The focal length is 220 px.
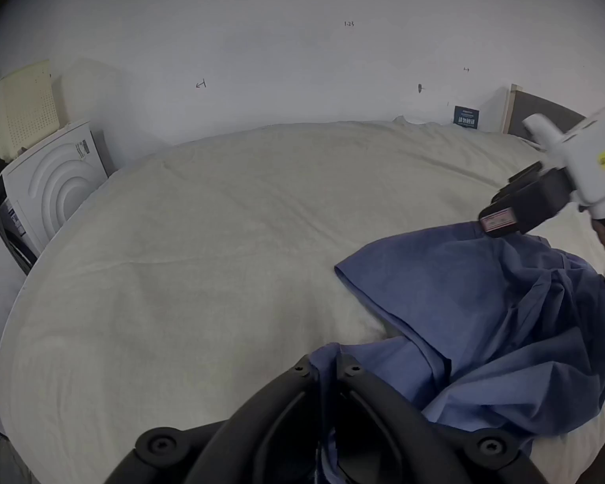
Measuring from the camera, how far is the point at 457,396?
0.105 meters

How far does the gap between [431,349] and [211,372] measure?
182mm

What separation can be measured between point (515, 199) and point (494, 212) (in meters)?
0.035

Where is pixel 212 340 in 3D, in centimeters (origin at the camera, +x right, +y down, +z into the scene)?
(-8.4, 8.8, 18.3)

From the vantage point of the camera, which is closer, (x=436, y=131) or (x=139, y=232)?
(x=139, y=232)

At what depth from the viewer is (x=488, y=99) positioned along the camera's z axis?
2.546 feet

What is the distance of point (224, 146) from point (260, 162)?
27.1 centimetres

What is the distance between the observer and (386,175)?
1.259 feet

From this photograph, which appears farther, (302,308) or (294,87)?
(294,87)

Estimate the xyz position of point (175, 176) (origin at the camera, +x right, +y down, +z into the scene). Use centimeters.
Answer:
(-32.6, -17.0, 50.8)

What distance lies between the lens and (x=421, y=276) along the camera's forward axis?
0.655ft

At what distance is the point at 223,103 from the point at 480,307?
3.573ft

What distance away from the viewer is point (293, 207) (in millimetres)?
324

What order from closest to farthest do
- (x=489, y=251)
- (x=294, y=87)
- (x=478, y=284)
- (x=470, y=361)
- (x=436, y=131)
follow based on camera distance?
(x=470, y=361) → (x=478, y=284) → (x=489, y=251) → (x=436, y=131) → (x=294, y=87)

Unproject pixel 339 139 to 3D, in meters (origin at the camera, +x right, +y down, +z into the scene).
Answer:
(0.096, -0.284, 0.578)

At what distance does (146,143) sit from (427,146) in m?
1.219

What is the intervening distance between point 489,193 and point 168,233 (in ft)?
1.878

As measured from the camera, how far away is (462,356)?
0.436ft

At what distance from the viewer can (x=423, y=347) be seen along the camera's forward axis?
144 millimetres

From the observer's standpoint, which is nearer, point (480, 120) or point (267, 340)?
point (267, 340)

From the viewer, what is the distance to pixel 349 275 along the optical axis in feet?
0.702

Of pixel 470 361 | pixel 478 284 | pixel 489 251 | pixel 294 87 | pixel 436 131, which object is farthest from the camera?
pixel 294 87

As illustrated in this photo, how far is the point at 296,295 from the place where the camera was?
0.212 m
